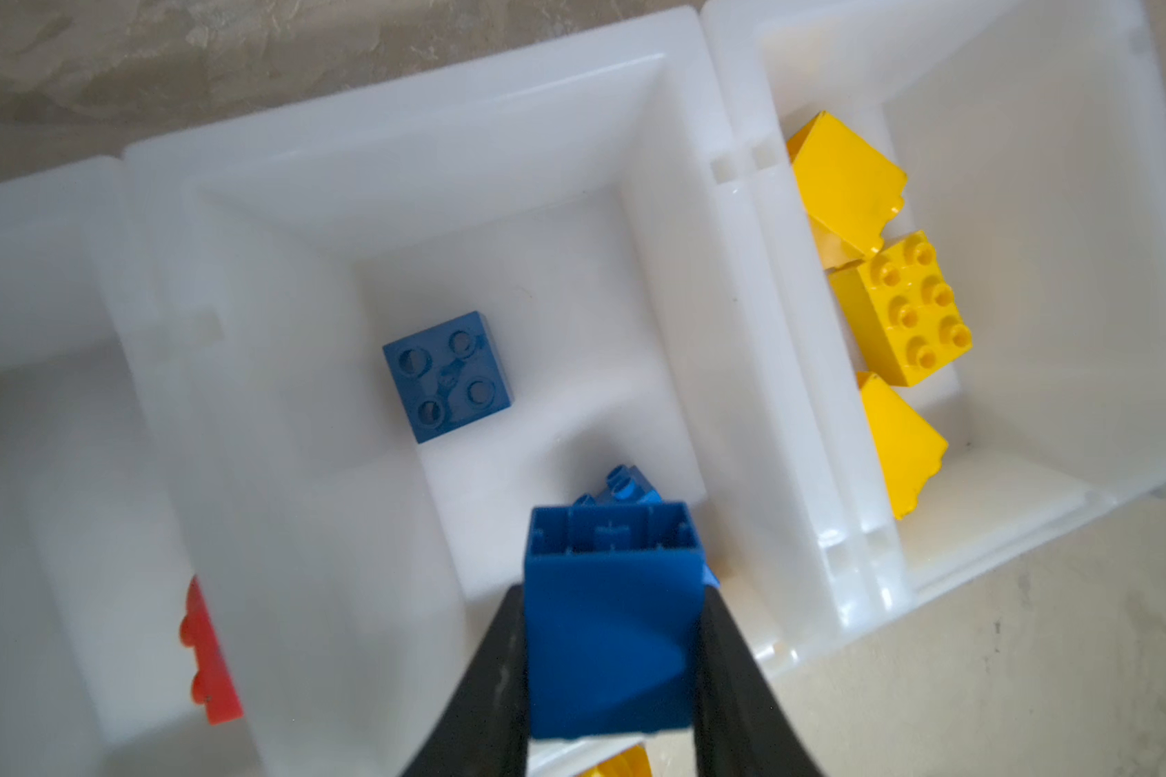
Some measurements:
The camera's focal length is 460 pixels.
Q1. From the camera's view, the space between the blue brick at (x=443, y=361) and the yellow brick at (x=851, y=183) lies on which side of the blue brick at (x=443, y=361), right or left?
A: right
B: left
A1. A

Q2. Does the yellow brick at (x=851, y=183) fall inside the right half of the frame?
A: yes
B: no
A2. A

